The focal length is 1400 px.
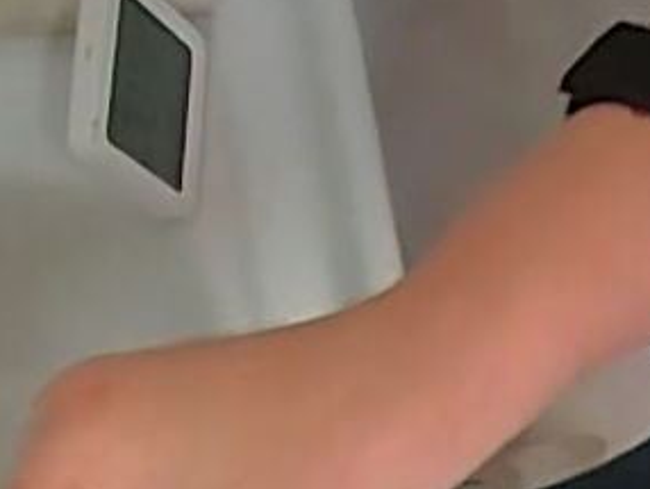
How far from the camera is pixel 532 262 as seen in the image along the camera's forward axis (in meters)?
0.287

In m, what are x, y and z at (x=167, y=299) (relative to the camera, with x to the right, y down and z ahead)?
(-0.066, 0.023, 0.581)

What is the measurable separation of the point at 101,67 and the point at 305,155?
0.312 ft

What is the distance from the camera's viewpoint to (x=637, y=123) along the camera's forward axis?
0.980 feet

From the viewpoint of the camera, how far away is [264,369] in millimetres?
282

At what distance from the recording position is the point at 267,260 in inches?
21.10

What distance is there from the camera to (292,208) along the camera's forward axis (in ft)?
1.765

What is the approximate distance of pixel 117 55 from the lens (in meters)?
0.501

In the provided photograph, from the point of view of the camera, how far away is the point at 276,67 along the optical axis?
21.40 inches

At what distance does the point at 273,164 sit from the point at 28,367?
5.74 inches

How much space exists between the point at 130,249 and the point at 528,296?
304mm

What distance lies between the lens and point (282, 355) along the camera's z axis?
284mm

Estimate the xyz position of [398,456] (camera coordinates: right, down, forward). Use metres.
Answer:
(0.014, 0.041, 0.276)

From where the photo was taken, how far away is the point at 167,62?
0.523 meters

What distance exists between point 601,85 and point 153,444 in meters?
0.124

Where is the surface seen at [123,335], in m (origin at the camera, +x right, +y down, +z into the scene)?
(-0.085, 0.039, 0.588)

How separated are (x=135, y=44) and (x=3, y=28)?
0.070 meters
